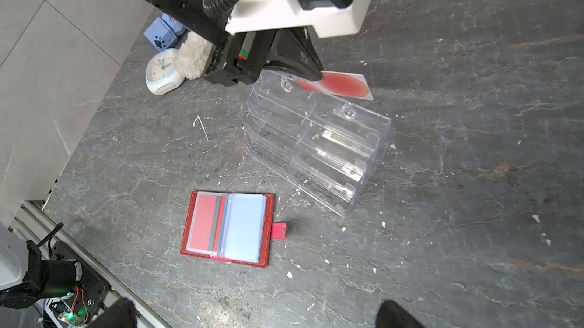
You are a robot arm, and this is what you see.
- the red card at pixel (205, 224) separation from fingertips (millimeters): 340
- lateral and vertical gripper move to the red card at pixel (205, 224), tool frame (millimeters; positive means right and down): (-84, 180)
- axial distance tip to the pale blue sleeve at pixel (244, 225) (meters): 0.25
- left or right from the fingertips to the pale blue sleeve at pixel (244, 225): left
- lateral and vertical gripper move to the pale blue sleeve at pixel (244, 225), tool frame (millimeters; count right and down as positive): (-17, 164)
